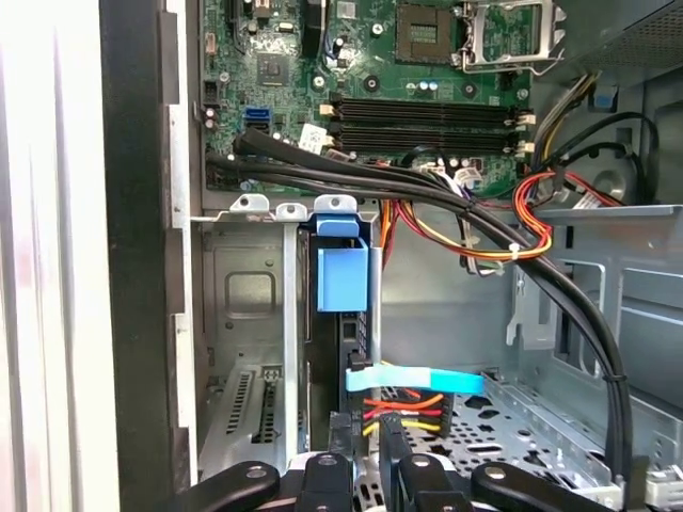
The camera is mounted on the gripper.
the surface at (414, 37) z-depth - 30.8 cm.
viewer distance to the surface at (318, 223) - 16.8 cm.
the surface at (109, 332) vs the surface at (254, 53) nearer - The surface at (109, 332).
Euclidean the surface at (318, 223)–the surface at (672, 244) - 17.9 cm.
